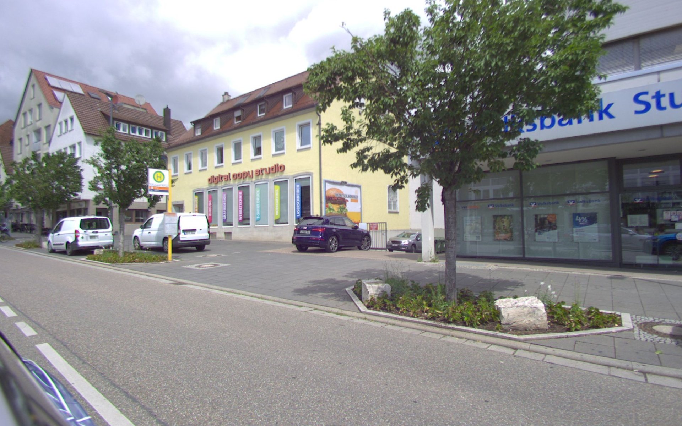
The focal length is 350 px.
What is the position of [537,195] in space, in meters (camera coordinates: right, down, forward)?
(6.31, -0.49, 11.05)

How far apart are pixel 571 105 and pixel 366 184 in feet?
61.3

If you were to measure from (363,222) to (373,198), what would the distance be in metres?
2.04

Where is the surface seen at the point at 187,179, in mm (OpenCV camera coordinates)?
(-11765, -2476, 28113)

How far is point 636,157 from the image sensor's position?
9977 millimetres

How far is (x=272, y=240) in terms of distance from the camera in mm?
22083

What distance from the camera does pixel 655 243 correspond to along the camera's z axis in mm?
11685

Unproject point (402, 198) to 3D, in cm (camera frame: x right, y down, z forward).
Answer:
(520, -103, 2761)

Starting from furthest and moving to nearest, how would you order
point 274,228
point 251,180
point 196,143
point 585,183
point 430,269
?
1. point 196,143
2. point 251,180
3. point 274,228
4. point 585,183
5. point 430,269

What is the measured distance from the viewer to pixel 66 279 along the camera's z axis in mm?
9202

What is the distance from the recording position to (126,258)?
12.7 metres

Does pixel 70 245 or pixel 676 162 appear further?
pixel 70 245

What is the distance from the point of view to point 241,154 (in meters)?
24.5

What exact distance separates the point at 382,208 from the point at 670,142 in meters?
17.2

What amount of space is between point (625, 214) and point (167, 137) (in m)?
39.3

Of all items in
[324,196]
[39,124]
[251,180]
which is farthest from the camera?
[39,124]

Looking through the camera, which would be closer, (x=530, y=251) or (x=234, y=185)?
(x=530, y=251)

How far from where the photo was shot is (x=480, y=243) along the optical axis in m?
12.3

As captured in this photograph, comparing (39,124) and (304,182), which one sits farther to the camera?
(39,124)

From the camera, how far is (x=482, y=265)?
977 cm

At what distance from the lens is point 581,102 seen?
15.4 feet

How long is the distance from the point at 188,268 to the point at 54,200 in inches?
605

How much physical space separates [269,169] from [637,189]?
17.7m
